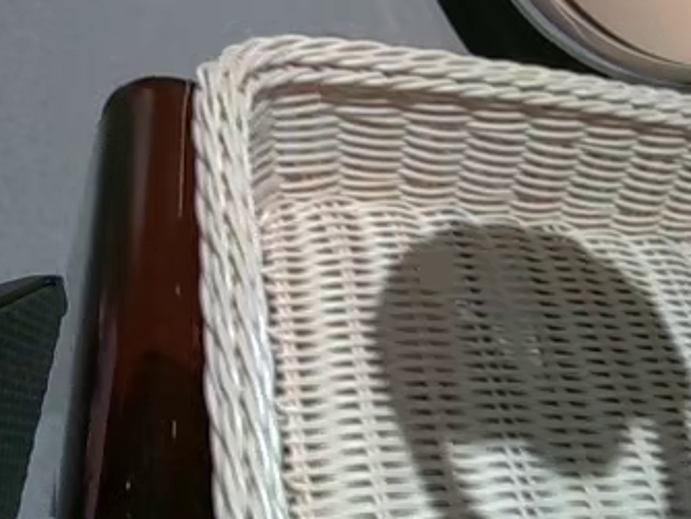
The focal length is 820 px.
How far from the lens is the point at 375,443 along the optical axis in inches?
10.43

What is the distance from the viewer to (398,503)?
25.8 cm

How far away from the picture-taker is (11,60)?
2.477ft

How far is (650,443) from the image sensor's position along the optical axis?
292 millimetres

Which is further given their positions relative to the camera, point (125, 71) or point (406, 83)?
point (125, 71)

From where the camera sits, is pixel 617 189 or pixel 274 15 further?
pixel 274 15

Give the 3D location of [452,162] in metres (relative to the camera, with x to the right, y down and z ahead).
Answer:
(0.036, -0.033, 0.273)

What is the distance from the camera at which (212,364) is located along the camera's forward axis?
8.19 inches

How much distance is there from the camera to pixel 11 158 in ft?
2.286

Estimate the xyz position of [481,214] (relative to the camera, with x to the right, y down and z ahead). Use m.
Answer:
(0.049, -0.017, 0.295)

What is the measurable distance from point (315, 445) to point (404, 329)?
0.179ft

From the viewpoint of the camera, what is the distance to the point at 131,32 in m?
0.805

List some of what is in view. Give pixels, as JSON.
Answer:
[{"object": "dark reddish-brown glossy bar", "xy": [145, 404]}]

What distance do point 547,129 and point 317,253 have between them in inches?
3.51

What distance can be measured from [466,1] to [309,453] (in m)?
0.375

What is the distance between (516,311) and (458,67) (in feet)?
0.322

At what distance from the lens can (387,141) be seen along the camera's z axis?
0.861 ft
